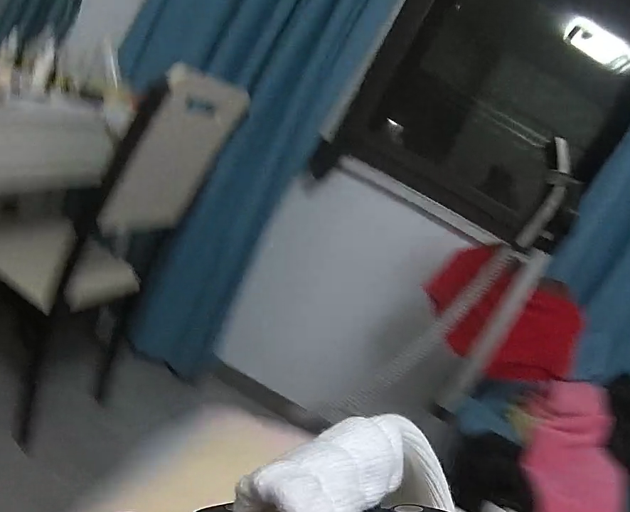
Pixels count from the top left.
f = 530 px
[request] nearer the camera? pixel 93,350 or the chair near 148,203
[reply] The chair near 148,203.
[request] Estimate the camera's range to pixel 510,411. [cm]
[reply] 130 centimeters.
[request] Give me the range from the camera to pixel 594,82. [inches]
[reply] 59 inches.
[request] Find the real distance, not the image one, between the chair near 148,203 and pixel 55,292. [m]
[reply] 0.29 meters.
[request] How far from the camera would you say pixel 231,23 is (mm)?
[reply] 1666 millimeters.
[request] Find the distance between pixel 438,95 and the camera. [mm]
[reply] 1686 millimeters.
